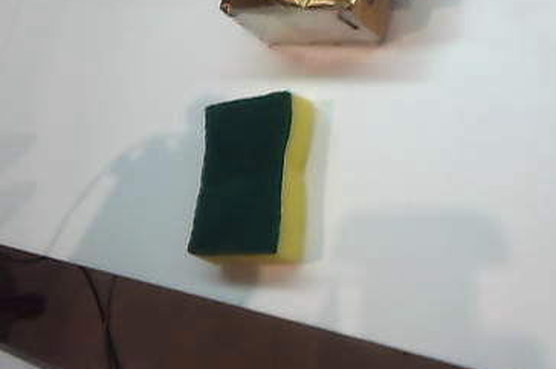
(1) What's the biggest dimension of the sponge near (248,220), in cm?
Solution: 10.4
(2) How far apart, point to point, are the sponge near (248,220) and the brown cardboard box near (306,17), in cm?
Solution: 12.7
(3) How far from the camera would you say the brown cardboard box near (306,17) is, in cm?
Solution: 41.9
